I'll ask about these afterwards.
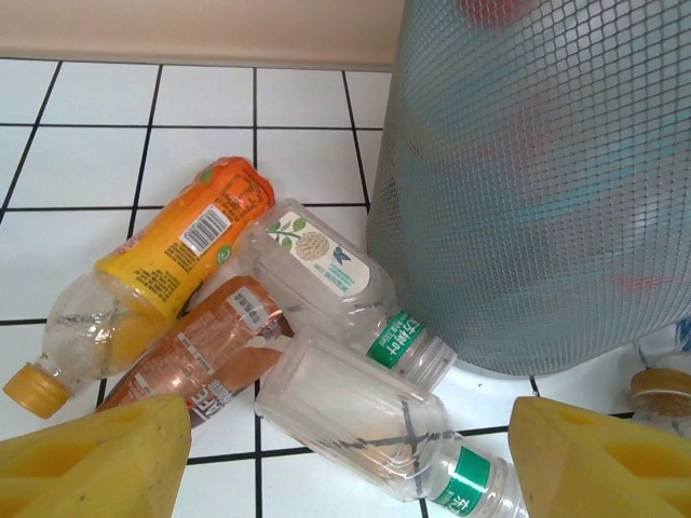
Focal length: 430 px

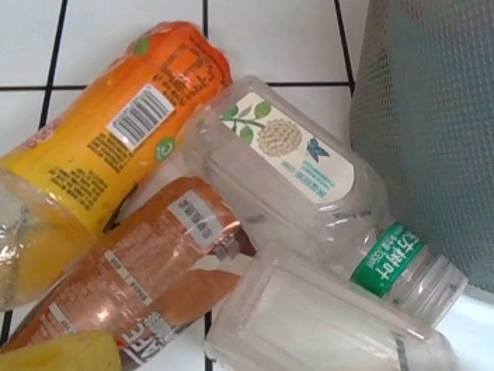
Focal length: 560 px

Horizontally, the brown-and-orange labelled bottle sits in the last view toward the left.
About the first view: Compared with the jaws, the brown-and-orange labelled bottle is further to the left in the image.
